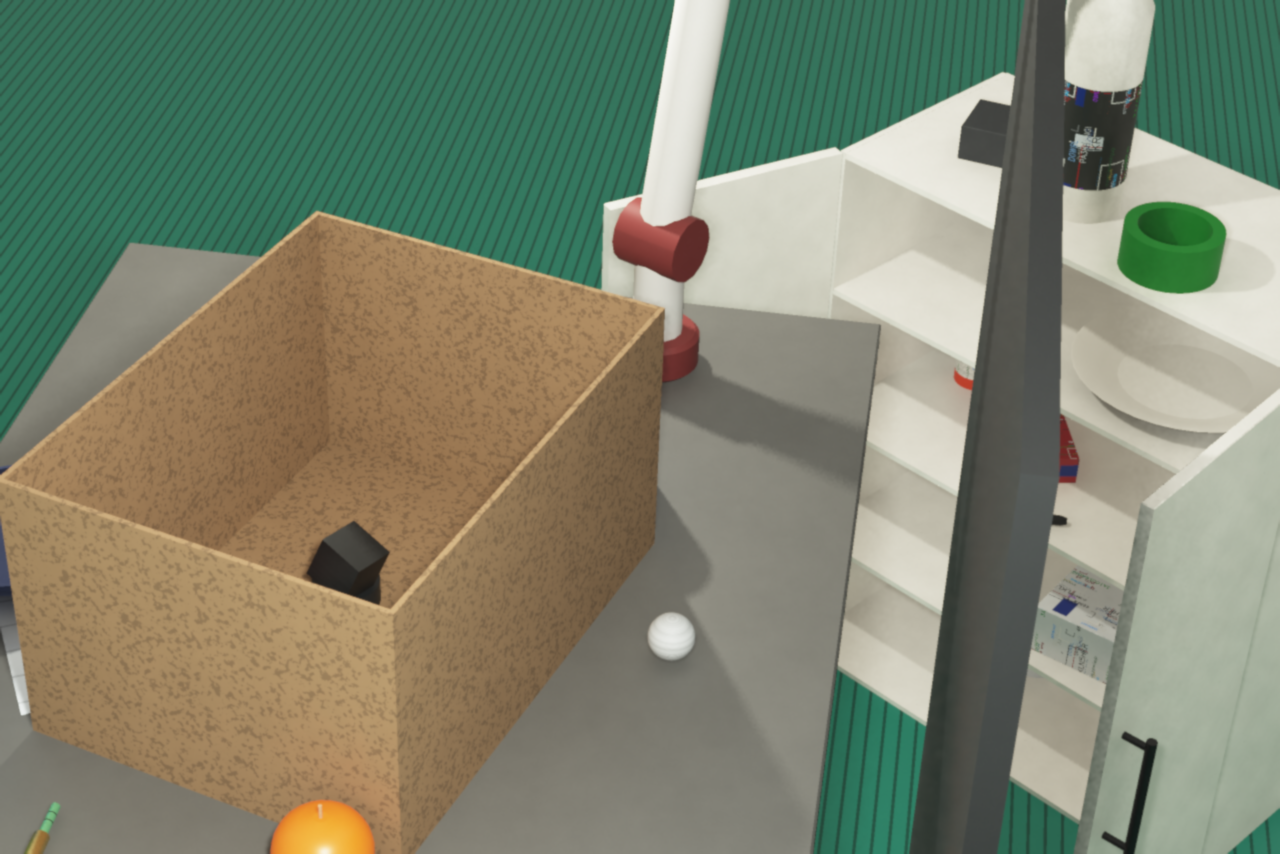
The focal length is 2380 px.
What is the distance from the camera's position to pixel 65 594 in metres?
1.59

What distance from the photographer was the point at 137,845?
1598mm

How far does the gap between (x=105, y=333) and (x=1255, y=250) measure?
117.6 centimetres

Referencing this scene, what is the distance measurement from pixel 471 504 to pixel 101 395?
369mm

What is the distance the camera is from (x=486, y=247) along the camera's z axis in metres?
3.81

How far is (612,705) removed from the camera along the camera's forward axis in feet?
5.67

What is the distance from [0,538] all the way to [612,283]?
34.51 inches

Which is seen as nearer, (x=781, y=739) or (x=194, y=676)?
(x=194, y=676)

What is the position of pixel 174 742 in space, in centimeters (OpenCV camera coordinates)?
(-31.7, 21.5, 162.3)

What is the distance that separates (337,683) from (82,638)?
0.675 ft

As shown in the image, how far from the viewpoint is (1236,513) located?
2274mm

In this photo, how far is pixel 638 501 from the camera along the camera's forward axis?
1.82 meters

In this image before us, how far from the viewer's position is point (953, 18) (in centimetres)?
455.8

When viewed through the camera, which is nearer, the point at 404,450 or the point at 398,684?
the point at 398,684

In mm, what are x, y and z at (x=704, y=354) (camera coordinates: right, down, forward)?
(57, -64, 2112)

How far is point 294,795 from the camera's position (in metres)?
1.60
